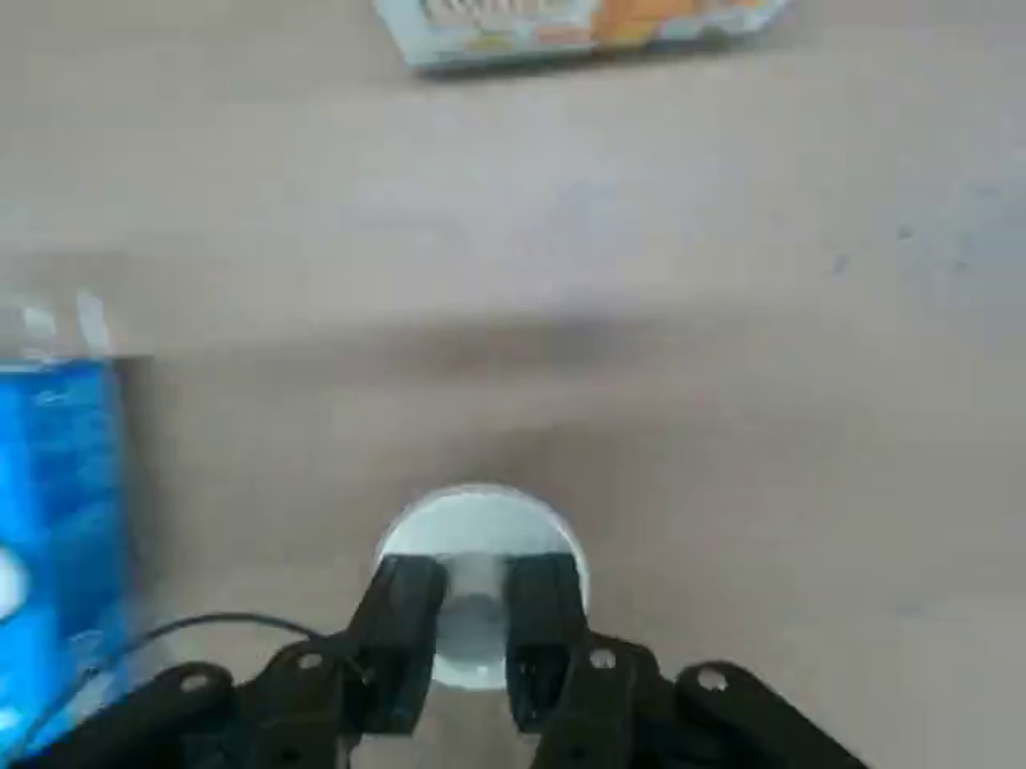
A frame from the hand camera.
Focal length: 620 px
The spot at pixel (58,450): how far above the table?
6.1 cm
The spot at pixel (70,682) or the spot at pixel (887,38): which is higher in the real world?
The spot at pixel (70,682)
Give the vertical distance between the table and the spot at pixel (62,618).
7.1 cm
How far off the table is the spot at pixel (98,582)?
4.7 cm
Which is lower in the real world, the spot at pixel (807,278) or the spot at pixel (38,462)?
The spot at pixel (807,278)
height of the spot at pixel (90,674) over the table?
5.9 cm
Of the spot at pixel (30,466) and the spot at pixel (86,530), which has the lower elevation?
The spot at pixel (86,530)
